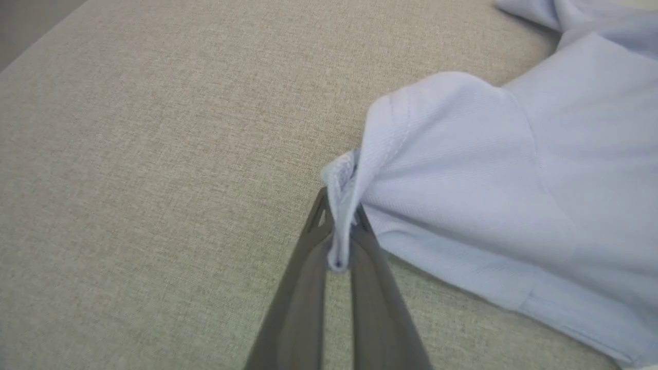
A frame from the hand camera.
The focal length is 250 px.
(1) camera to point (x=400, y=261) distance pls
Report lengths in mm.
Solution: 135 mm
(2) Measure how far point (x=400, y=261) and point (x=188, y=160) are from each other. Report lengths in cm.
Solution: 13.9 cm
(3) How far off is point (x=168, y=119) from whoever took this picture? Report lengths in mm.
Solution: 170 mm
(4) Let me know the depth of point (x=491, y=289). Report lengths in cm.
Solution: 12.9 cm
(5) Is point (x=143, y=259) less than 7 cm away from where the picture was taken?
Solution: no
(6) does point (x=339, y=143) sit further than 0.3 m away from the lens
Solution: no
